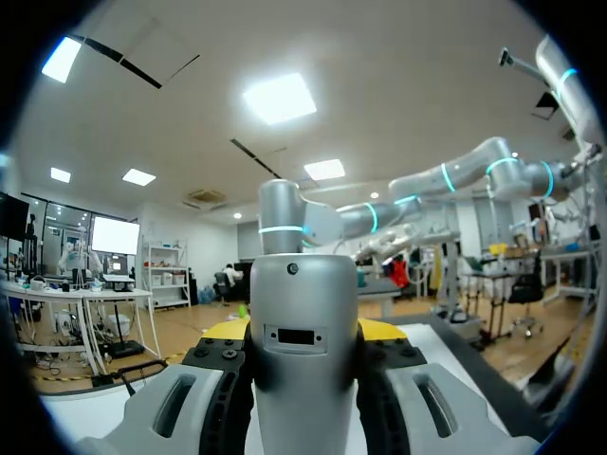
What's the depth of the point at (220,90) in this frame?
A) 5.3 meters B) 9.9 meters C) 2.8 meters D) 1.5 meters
D) 1.5 meters
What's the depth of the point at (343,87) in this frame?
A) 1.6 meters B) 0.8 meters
A) 1.6 meters
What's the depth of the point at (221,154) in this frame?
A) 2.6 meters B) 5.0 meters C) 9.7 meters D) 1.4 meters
A) 2.6 meters
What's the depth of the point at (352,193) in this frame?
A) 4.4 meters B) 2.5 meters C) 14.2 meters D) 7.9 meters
A) 4.4 meters
